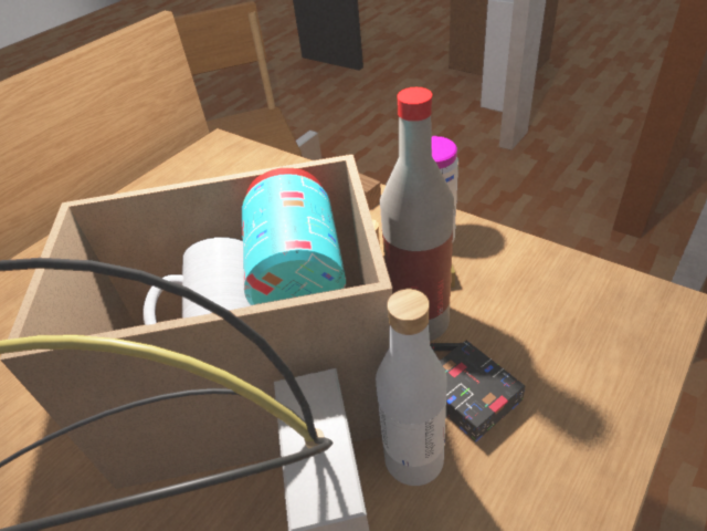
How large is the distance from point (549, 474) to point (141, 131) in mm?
885

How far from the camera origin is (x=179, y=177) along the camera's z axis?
3.209 ft

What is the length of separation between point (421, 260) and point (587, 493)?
27.2 cm

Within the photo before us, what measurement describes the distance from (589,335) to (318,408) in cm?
37.1

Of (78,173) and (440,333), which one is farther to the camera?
(78,173)

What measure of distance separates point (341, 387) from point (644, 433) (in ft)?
1.032

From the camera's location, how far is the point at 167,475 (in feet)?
1.832

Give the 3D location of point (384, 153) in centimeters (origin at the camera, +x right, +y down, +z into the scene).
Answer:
(15.6, -55.2, 267.6)

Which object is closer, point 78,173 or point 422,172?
point 422,172

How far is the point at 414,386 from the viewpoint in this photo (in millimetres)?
429

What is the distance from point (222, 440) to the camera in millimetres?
532

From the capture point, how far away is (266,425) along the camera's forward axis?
0.526m

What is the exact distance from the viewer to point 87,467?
58.2 centimetres

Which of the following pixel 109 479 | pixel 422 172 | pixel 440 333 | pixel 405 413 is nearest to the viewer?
pixel 405 413

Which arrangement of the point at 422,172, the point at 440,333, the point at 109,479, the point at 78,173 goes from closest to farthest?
1. the point at 422,172
2. the point at 109,479
3. the point at 440,333
4. the point at 78,173

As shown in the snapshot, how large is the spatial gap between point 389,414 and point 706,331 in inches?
66.55

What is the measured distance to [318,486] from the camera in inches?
15.36

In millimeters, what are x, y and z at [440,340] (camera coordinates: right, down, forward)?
(106, 91, 658)

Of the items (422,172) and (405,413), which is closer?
(405,413)

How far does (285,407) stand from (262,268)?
0.114m

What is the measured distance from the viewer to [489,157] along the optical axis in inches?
100.87

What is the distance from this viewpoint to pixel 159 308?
0.663m

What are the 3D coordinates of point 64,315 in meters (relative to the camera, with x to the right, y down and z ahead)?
(-0.265, 0.046, 0.503)
